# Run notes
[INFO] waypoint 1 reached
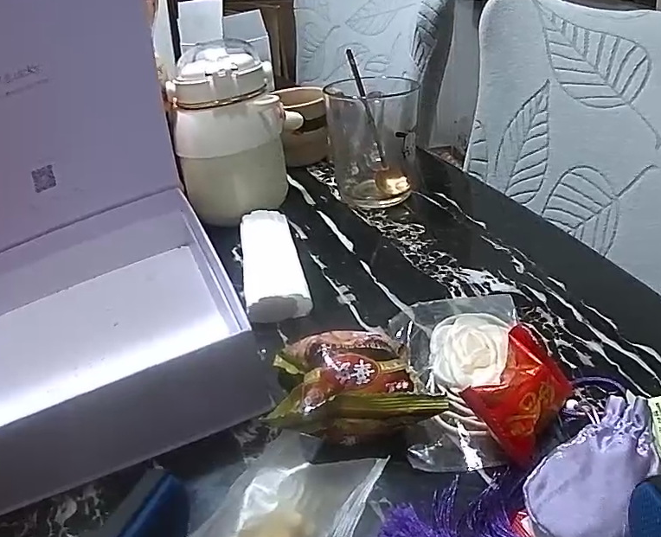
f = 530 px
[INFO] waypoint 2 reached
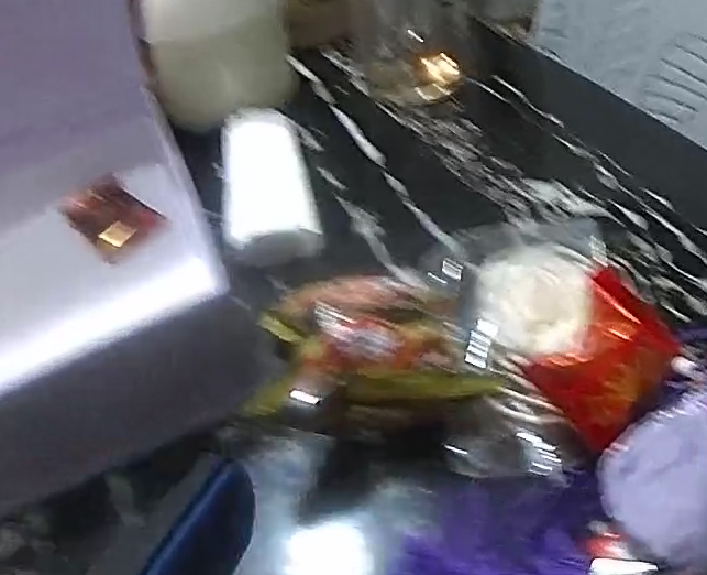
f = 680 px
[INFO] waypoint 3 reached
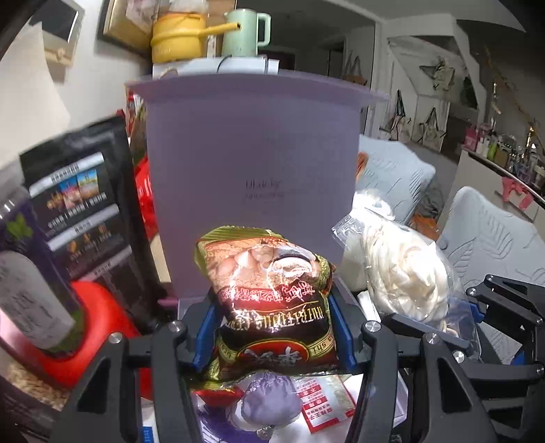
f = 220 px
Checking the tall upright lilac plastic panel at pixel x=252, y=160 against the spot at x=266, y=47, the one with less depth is the tall upright lilac plastic panel at pixel x=252, y=160.
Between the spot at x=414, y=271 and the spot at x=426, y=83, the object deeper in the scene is the spot at x=426, y=83.
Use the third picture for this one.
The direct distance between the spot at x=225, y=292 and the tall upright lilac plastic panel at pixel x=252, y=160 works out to 144mm.
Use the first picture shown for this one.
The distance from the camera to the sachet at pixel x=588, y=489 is 187mm.
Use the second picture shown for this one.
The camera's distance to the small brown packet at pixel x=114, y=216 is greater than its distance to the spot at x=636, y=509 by 200mm.
